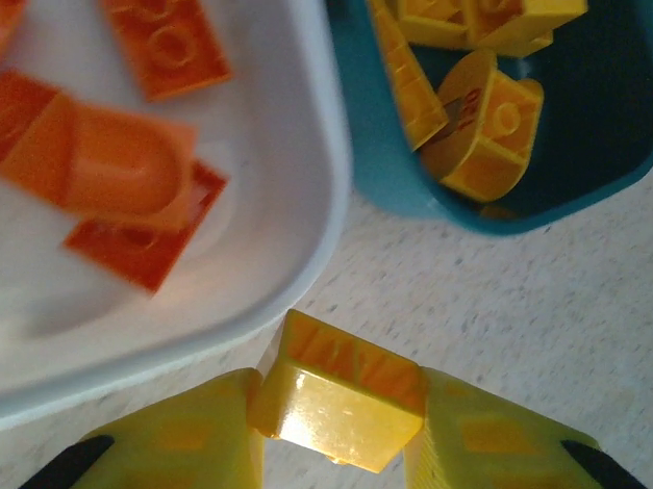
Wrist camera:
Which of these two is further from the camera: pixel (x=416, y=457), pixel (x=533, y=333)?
Looks like pixel (x=533, y=333).
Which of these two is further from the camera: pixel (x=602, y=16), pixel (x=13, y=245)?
Looks like pixel (x=602, y=16).
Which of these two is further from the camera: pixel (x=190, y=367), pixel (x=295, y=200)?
Looks like pixel (x=190, y=367).
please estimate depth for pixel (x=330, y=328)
Depth: 8.7 cm.
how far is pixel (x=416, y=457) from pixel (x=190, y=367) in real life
I get 12.5 cm.
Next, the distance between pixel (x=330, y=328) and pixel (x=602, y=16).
Roughly 22.2 cm in a straight line.
